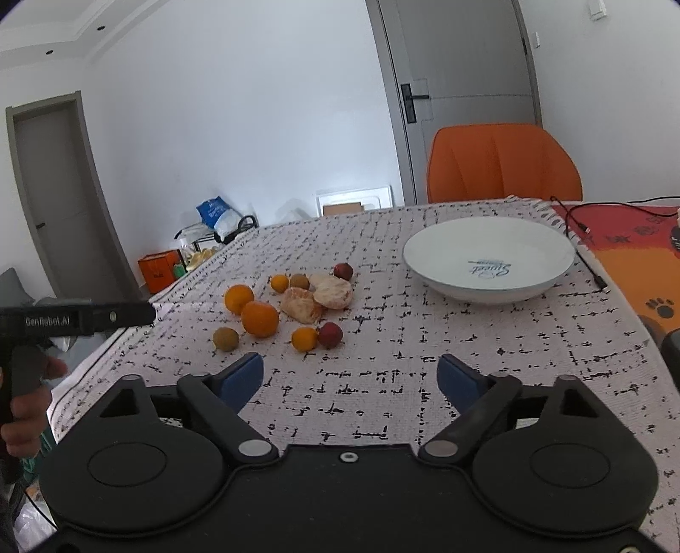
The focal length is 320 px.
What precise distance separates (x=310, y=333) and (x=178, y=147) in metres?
2.287

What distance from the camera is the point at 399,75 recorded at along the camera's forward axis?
1489 mm

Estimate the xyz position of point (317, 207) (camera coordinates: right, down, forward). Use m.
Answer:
(-0.200, -0.463, 1.966)

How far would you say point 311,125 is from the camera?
173.8 centimetres

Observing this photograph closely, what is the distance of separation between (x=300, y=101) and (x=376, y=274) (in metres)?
1.689

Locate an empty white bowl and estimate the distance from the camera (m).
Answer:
(489,260), 0.374 m

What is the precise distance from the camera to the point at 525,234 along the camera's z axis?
0.374 meters

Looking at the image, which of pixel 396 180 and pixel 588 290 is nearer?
pixel 588 290

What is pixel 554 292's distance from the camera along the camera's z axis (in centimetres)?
29.1

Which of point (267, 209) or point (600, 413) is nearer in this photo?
point (600, 413)

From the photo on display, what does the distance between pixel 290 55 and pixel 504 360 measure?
77.82 inches

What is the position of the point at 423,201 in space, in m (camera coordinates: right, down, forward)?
(0.441, -0.473, 1.824)

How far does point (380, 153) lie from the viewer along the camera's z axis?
1.746 metres

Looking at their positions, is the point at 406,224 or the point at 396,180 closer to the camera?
the point at 406,224

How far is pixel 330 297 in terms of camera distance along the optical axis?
335 mm

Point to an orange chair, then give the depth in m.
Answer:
(502, 164), 0.812 m

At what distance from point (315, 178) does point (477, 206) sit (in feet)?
4.879

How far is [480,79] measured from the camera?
139.6 centimetres

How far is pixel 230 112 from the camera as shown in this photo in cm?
176.6
